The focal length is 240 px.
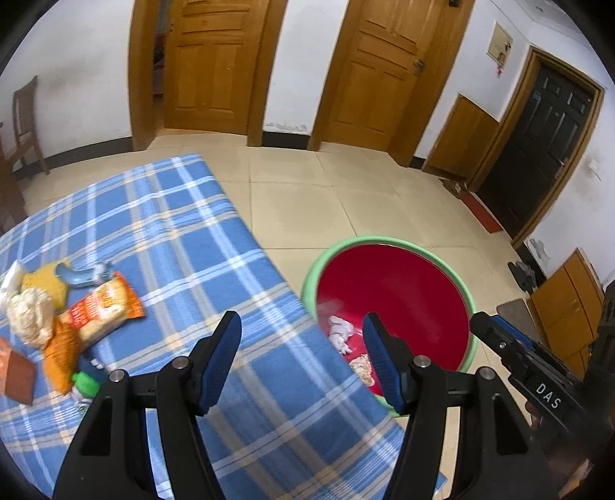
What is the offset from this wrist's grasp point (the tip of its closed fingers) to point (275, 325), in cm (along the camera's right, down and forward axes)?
(-2.5, 2.4, 6.0)

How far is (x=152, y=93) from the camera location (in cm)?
117.0

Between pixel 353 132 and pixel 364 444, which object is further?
pixel 353 132

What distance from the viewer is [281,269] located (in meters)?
0.921

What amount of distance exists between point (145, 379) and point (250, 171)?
139.5 centimetres

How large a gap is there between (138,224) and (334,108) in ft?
6.074

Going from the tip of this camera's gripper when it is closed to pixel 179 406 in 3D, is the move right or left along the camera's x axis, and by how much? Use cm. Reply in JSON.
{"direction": "left", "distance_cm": 3.7}

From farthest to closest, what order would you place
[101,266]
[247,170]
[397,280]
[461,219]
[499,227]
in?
[499,227], [461,219], [247,170], [397,280], [101,266]

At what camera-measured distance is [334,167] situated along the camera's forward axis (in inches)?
61.95

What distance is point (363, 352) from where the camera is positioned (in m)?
0.467

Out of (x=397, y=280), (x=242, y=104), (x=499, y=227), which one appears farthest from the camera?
(x=499, y=227)

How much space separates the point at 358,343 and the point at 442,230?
4.184 feet

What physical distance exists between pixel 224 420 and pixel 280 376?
0.185ft

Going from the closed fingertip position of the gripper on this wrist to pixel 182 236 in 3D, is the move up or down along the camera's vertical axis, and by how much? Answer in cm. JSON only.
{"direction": "up", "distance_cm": 5.5}

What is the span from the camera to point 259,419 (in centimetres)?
13.7

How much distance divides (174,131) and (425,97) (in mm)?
2116

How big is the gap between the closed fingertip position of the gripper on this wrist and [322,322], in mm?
344

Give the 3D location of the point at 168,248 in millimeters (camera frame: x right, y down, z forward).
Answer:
(-140, -6, 215)

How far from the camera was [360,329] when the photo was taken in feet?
1.598

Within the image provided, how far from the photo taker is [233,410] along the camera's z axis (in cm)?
13.7

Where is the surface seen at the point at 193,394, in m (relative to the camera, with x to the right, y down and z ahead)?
(-0.036, 0.045, 0.061)

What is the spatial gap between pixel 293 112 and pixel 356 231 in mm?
956

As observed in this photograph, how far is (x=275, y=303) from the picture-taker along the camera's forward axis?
0.669ft

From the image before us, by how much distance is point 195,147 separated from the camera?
142.1cm

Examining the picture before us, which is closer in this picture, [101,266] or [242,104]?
[101,266]

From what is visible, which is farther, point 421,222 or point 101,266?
point 421,222

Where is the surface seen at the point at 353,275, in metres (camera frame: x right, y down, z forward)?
(0.079, 0.035, 0.381)
